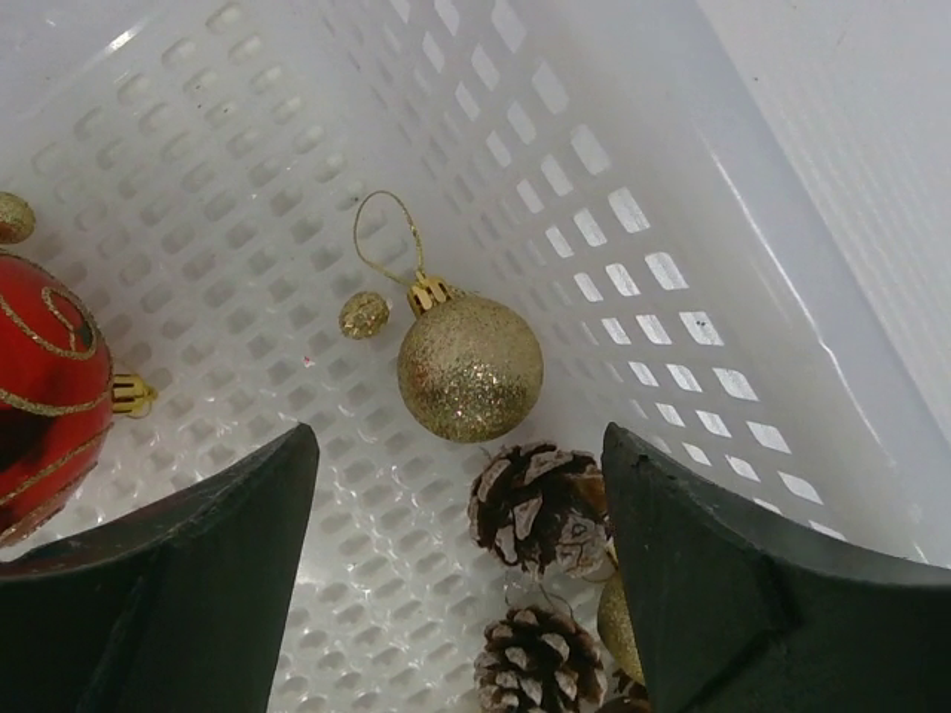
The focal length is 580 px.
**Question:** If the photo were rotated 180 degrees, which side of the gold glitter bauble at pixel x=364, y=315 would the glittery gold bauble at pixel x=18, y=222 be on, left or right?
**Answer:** right

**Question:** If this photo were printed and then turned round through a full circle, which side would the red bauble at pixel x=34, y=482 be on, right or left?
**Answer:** left

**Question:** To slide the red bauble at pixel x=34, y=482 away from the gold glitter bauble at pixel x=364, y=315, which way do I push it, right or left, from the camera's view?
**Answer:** left

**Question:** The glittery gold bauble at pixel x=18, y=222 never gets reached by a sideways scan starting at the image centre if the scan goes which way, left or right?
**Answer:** right

